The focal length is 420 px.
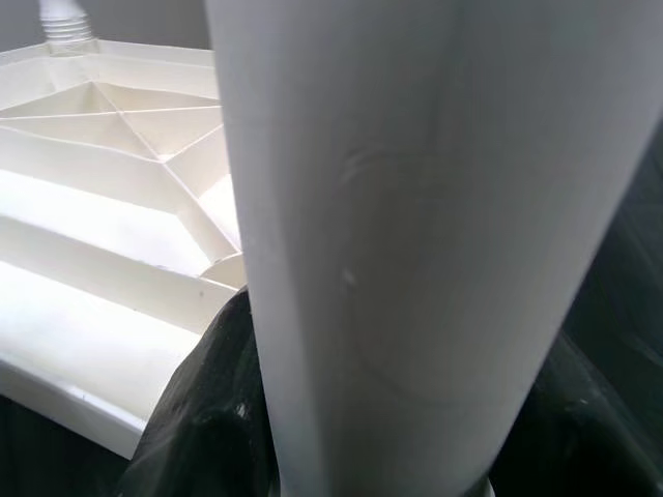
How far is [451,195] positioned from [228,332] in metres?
0.04

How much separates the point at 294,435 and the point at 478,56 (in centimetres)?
5.4

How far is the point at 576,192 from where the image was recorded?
0.163 ft

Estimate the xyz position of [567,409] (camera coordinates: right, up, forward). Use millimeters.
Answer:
(31, -22, 55)

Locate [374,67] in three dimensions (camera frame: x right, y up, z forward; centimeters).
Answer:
(0.4, 1.8, 4.2)

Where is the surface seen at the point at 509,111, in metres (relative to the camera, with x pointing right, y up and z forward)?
(0.018, 0.014, 0.043)

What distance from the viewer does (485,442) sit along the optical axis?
2.27 inches

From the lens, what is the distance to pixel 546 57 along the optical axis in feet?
0.13

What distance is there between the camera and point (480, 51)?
0.132 feet

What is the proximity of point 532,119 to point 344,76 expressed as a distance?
0.067 feet

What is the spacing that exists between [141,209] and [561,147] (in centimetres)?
21.5

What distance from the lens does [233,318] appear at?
0.07 metres

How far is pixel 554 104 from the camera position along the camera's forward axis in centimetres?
4.3

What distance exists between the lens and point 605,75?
0.04m

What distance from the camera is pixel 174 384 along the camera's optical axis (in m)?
0.06

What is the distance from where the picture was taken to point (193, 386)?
0.193 feet
